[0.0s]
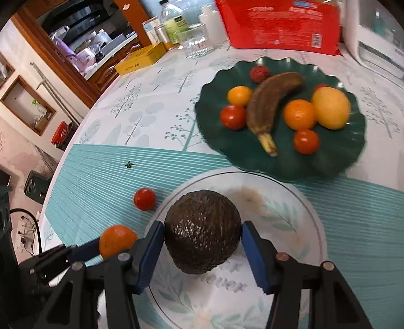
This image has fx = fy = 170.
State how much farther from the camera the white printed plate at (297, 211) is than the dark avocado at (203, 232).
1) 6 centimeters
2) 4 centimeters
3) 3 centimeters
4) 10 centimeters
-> 2)
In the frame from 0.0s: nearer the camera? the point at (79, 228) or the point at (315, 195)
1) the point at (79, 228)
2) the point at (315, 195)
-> 2)
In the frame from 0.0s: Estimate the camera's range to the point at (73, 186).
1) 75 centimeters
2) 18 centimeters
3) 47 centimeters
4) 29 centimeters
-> 4)
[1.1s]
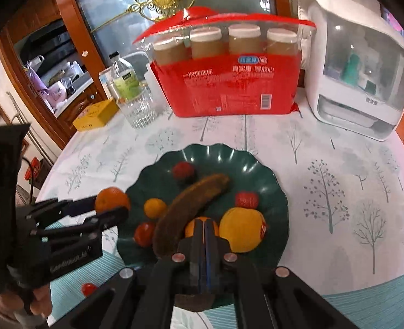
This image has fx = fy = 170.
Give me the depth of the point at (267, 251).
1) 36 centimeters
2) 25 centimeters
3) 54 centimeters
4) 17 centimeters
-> 4)
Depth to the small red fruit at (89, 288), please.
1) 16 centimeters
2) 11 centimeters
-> 1)
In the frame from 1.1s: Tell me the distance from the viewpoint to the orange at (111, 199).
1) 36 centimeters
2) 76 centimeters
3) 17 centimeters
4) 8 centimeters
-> 3)
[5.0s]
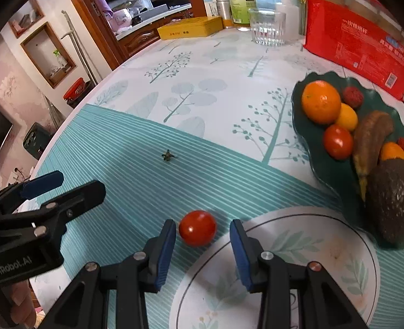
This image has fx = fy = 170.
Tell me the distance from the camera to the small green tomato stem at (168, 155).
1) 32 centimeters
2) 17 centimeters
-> 2)
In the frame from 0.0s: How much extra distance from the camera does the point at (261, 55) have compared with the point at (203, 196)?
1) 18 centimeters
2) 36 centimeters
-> 1)
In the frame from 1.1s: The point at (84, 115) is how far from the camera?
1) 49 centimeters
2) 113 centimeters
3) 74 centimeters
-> 1)
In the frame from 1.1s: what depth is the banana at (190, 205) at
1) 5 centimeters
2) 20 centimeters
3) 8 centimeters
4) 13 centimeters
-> 2)
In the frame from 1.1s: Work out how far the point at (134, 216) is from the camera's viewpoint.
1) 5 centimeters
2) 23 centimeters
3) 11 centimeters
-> 2)
